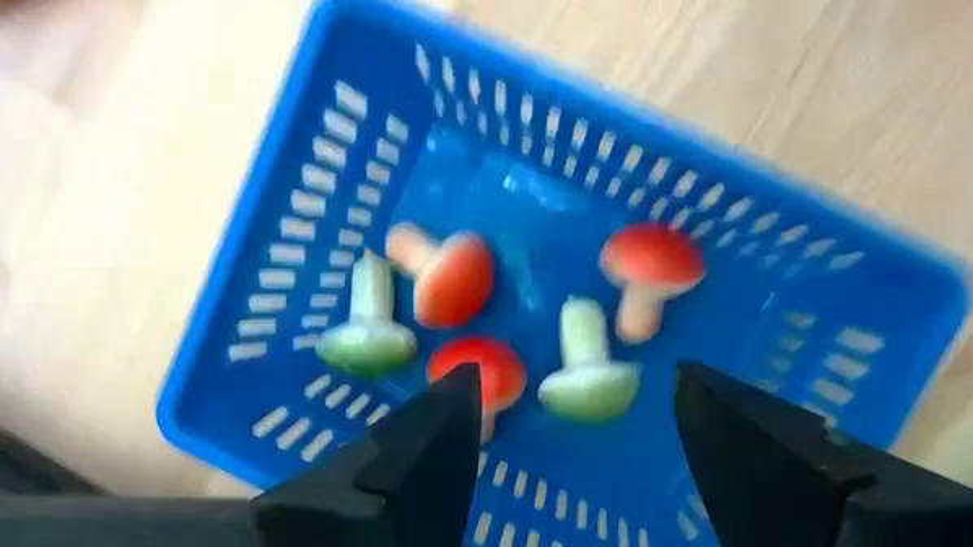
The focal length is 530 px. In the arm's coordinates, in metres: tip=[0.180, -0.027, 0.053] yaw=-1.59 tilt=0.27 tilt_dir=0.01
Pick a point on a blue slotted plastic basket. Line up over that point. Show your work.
Blue slotted plastic basket: at (326, 194)
Going straight down, the gripper lands at: (561, 351)
Offset right in the image ≈ -0.062 m
Offset up in the image ≈ 0.044 m
Image right, in the arm's axes = (cos(yaw), sin(yaw)) = (cos(-1.59), sin(-1.59)) = (-0.019, -1.000)
Image up, in the arm's axes = (-sin(yaw), cos(yaw)) = (1.000, -0.019)
Move = offset right × image right + offset up × image up = -0.062 × (-0.019, -1.000) + 0.044 × (1.000, -0.019) = (0.045, 0.061) m
Target = tip + move = (0.180, -0.027) + (0.045, 0.061) = (0.225, 0.034) m
Length of the move = √(0.045² + 0.061²) = 0.076 m
Lined up to begin with (within 0.02 m)? 0.076 ≥ 0.02, so no
